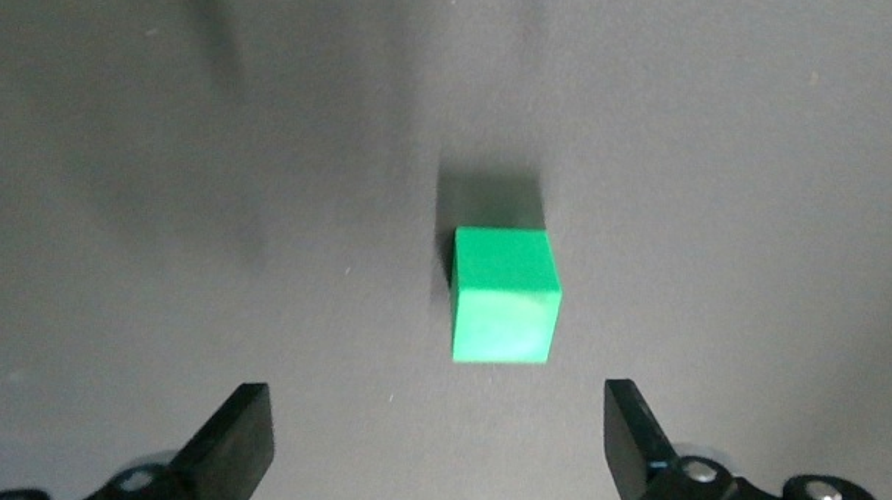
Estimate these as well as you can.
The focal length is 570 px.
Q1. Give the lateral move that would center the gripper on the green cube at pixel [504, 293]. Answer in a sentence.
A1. In the left-right direction, the green cube at pixel [504, 293] is displaced from the claw by 0.8 in right.

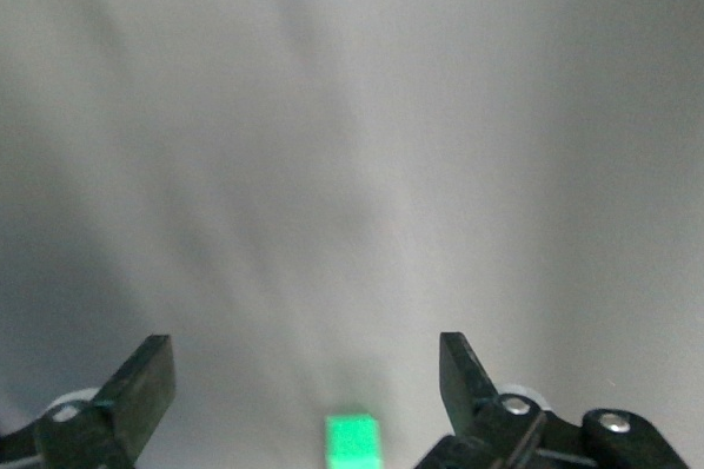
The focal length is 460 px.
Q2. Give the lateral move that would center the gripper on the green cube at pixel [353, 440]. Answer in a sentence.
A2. In the left-right direction, the green cube at pixel [353, 440] is displaced from the claw by 0.9 in right.

